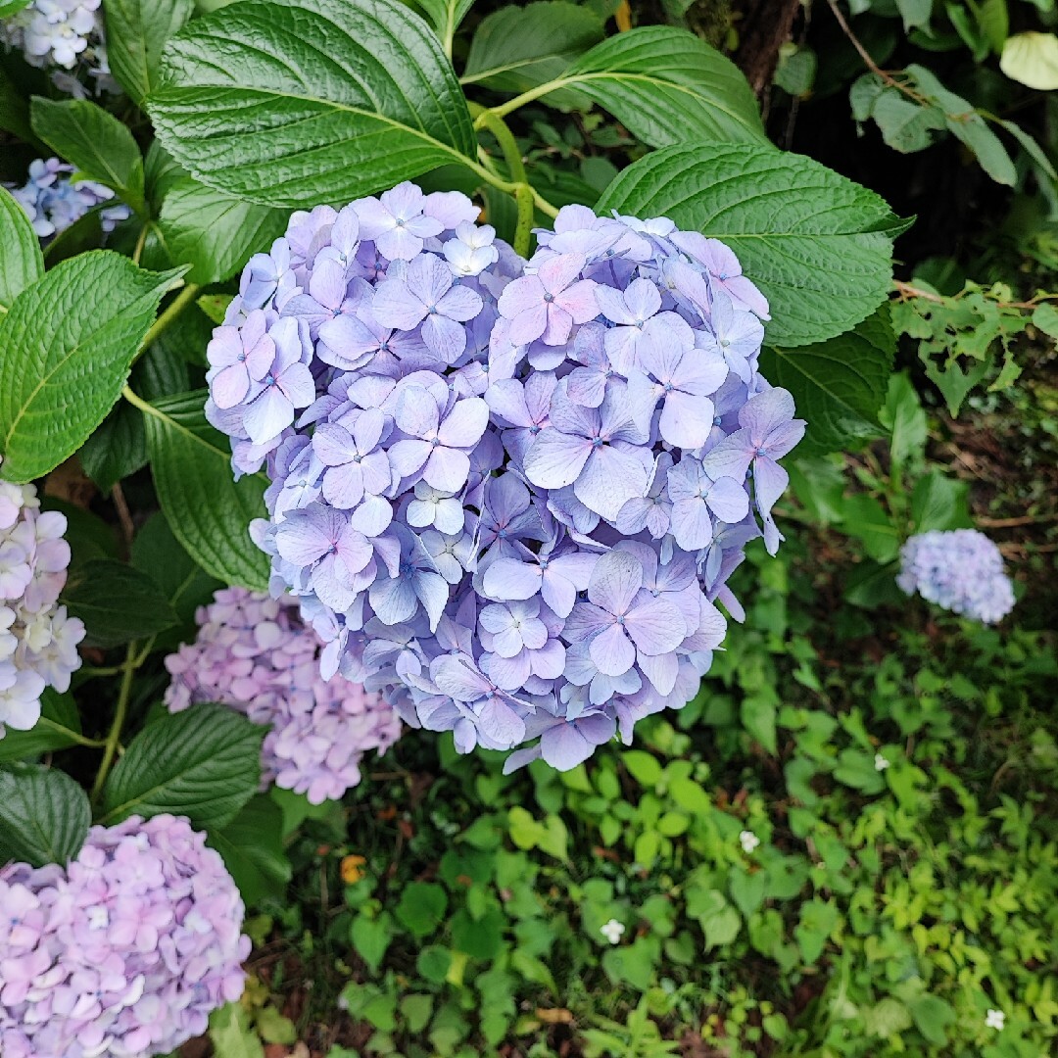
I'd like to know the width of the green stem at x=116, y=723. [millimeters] The green stem at x=116, y=723: about 6 mm.
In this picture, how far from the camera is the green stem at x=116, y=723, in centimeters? Somewhere near 65.0 cm.
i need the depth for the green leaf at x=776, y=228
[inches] The depth is 17.2 in.
